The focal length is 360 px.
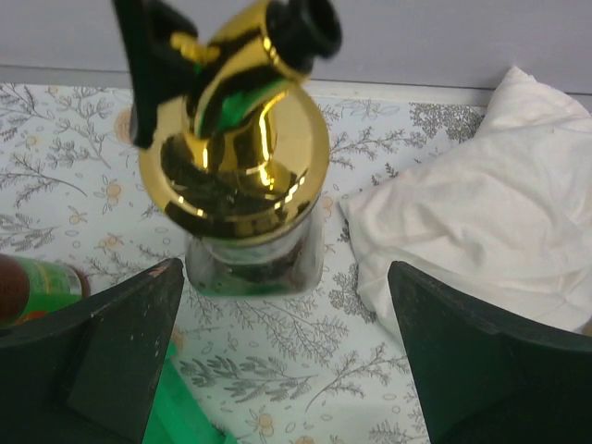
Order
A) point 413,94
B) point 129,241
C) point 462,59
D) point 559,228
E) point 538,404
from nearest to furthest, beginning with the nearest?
point 538,404 → point 559,228 → point 129,241 → point 462,59 → point 413,94

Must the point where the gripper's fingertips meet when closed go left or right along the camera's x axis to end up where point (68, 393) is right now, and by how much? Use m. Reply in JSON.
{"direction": "left", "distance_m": 0.045}

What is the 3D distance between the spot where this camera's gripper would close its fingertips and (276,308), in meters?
0.174

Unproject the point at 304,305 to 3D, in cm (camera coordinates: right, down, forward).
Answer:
(1.4, 7.0, 31.6)

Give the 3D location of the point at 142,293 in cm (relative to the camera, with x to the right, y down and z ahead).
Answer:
(-4.5, 2.1, 11.1)

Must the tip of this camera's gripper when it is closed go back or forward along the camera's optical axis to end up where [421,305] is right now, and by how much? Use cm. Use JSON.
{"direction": "back", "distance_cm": 3.4}

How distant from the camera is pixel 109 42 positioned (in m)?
0.330

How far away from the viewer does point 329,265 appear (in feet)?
1.063

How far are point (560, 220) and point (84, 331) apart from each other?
0.322 metres

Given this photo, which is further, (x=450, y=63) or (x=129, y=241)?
(x=450, y=63)

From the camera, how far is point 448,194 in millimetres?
281

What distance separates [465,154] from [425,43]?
11.5 cm

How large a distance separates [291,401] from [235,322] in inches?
3.17

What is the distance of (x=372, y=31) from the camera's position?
0.315 metres

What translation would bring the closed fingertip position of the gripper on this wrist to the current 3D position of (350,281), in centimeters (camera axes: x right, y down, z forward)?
(5.6, 3.2, 17.3)

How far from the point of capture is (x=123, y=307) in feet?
0.324

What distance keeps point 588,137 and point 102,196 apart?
0.413 metres

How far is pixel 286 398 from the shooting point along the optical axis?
0.300 meters

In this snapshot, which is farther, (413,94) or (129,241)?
(413,94)

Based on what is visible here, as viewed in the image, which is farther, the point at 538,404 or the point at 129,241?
the point at 129,241

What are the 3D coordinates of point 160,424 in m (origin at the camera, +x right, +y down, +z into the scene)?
(-0.082, 0.127, 0.229)

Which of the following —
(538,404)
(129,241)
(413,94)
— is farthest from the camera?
(413,94)

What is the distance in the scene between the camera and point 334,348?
310 millimetres

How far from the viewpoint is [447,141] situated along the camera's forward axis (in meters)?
0.354

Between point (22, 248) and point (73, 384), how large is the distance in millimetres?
304

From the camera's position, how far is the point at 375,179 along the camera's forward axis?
0.343m

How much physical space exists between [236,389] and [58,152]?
269 millimetres
